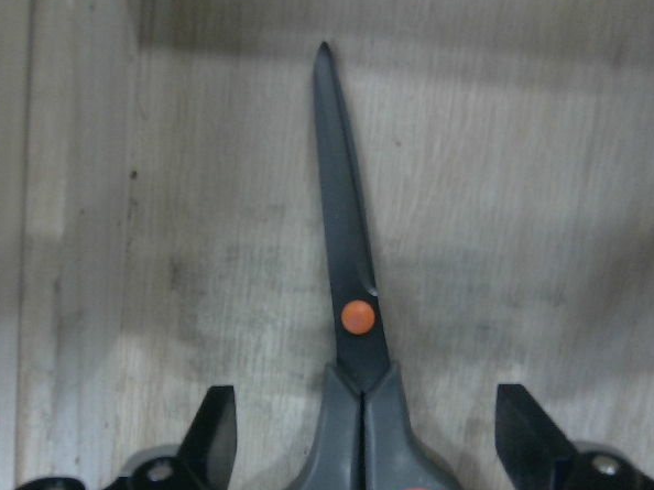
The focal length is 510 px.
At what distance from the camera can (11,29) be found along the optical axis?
11.3cm

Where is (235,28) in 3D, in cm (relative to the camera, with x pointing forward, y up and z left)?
(16.5, 7.0, 3.0)

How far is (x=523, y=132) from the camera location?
0.551ft

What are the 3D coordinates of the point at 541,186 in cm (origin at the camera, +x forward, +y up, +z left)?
(16.8, 1.9, -7.1)

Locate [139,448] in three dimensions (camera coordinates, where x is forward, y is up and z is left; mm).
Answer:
(175, -70, 65)

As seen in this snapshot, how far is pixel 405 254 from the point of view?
0.171m

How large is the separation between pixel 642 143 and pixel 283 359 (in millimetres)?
140

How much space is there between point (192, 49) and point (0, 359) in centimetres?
10.6

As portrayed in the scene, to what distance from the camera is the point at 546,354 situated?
6.76 inches

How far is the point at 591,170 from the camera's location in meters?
0.168

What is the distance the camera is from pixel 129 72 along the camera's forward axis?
151mm

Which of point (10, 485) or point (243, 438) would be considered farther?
point (243, 438)

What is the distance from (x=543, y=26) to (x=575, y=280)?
8.3 cm

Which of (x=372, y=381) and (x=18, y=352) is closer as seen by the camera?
(x=18, y=352)

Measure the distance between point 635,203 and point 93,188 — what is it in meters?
0.168

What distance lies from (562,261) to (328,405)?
3.57 inches

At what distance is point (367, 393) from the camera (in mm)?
163

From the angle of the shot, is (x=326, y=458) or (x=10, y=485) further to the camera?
(x=326, y=458)

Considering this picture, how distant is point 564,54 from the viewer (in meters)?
0.166

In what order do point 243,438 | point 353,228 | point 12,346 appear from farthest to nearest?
1. point 243,438
2. point 353,228
3. point 12,346

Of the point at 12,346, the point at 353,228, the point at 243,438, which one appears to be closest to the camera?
the point at 12,346

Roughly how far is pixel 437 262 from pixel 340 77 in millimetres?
69

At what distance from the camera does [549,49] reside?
0.166 m
